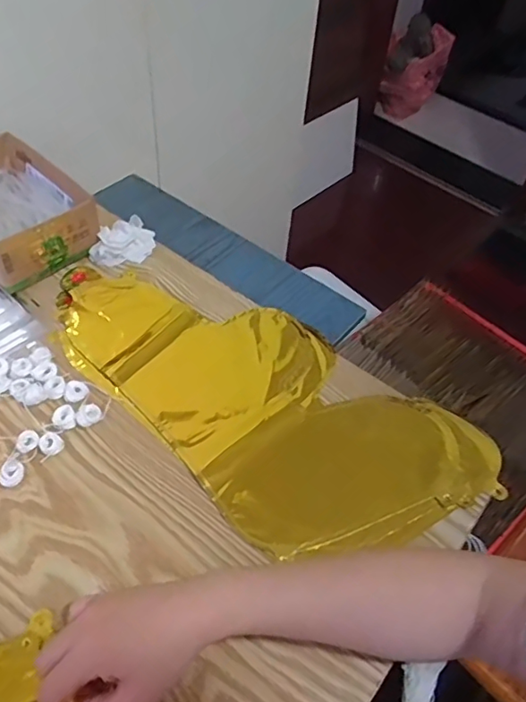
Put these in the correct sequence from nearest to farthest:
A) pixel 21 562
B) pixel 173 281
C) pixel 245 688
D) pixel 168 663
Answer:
pixel 168 663, pixel 245 688, pixel 21 562, pixel 173 281

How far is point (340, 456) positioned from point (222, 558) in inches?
5.32

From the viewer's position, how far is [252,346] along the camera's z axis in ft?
1.938

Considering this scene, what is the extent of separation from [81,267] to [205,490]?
0.312m

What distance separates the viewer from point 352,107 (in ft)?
7.075

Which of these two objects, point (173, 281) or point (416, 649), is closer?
point (416, 649)

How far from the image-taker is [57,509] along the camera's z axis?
1.531 ft

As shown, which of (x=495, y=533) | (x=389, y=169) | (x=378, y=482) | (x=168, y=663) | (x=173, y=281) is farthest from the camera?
(x=389, y=169)

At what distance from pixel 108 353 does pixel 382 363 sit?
499 mm

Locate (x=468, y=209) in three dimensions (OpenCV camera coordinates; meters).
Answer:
(0.964, -0.662, 2.635)

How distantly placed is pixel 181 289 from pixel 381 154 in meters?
2.390

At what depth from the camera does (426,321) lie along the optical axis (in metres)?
1.018

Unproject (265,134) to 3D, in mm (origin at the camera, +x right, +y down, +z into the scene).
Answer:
(6, -605, 1571)

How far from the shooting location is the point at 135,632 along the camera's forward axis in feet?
1.172

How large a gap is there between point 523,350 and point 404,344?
0.240m

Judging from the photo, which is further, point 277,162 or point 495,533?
point 277,162

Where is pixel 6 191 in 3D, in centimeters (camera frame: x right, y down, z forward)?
(-31.1, -19.4, 68.0)

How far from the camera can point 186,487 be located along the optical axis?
487 mm

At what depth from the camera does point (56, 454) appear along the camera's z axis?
49.7 cm

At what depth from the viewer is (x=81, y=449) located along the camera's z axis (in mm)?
502

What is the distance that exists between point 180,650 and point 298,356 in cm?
31.4

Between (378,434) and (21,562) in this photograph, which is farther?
(378,434)

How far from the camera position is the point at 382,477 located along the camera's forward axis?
1.645 feet
